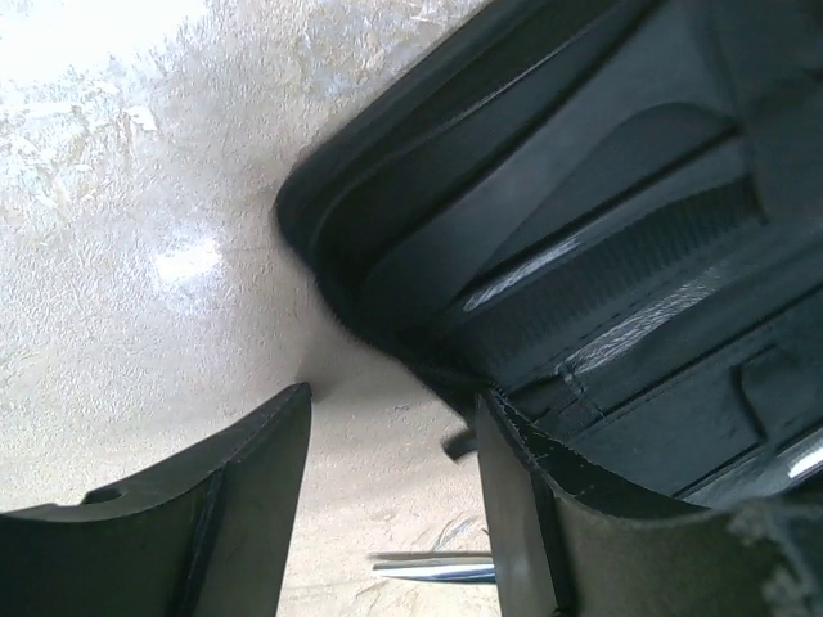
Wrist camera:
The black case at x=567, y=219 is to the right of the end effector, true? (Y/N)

Y.

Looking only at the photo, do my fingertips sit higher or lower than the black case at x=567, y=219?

Lower.

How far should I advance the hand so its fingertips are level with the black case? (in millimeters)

24 mm.

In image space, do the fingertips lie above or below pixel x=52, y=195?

Below.

